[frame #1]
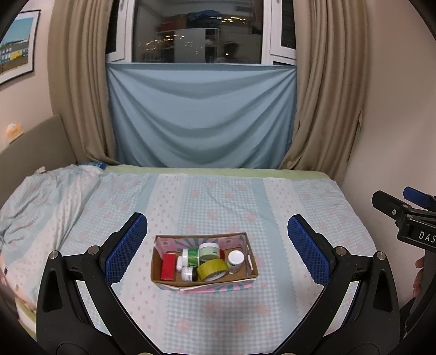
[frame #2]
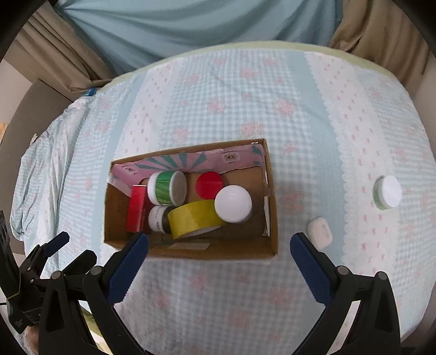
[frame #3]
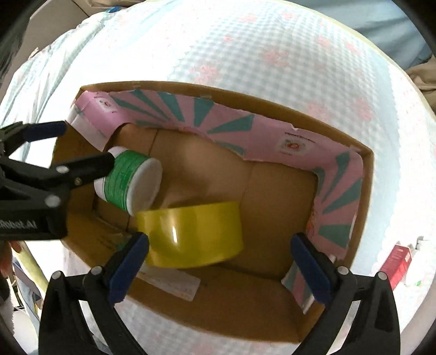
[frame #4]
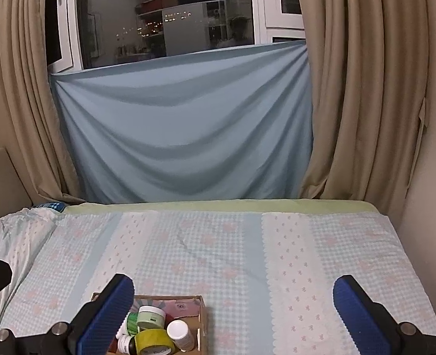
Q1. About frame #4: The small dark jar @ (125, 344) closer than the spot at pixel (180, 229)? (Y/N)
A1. Y

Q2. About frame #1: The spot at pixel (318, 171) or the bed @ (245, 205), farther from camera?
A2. spot at pixel (318, 171)

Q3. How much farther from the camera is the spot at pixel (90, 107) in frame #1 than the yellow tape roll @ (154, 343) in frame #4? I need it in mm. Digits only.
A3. 415

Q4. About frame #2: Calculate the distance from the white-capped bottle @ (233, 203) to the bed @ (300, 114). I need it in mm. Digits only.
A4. 270

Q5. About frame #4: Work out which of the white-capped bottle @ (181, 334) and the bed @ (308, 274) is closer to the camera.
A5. white-capped bottle

